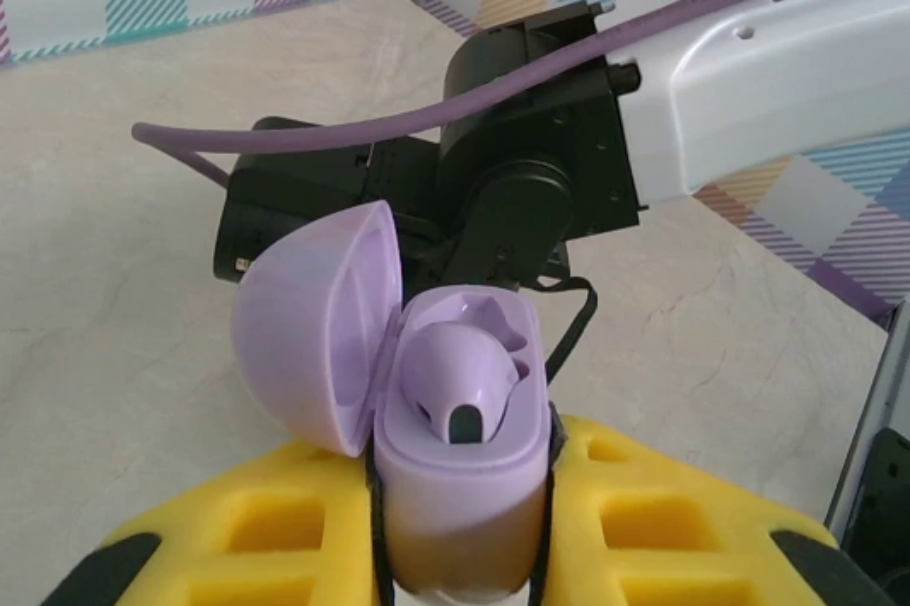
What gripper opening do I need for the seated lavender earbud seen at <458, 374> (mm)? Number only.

13

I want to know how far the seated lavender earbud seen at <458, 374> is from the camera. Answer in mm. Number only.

72

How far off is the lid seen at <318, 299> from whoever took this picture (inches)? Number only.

2.7

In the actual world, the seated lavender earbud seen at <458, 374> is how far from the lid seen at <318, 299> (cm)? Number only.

1.7

